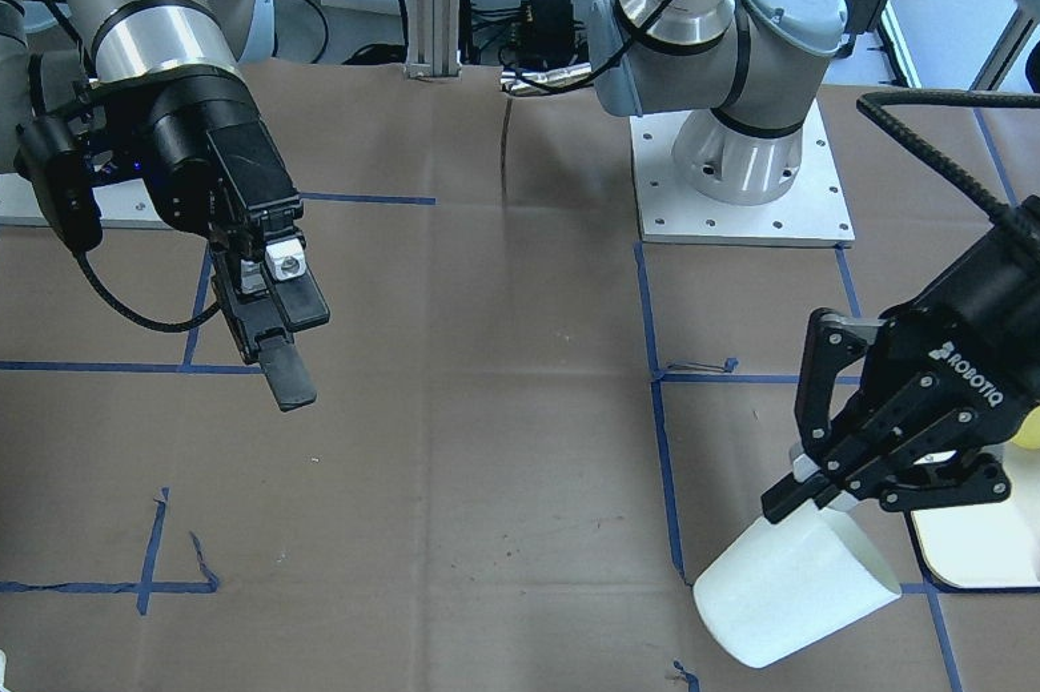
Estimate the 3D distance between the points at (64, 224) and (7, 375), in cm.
51.3
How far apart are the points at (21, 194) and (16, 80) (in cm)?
50.4
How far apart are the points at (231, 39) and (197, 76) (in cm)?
50.7
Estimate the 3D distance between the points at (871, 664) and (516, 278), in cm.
53.9
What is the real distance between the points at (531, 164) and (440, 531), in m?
0.494
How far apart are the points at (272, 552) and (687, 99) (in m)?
0.620
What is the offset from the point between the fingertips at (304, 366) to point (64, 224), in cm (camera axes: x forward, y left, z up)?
1.9, 13.6, 8.0
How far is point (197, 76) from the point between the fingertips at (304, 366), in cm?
17.1
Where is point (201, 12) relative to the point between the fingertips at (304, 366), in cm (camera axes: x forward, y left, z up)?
3.9, 6.7, 20.6
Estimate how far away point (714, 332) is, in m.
1.021
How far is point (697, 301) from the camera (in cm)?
103.9
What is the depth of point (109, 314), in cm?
98.4
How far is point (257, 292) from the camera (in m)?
0.518
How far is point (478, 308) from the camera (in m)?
1.019
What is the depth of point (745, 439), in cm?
95.1
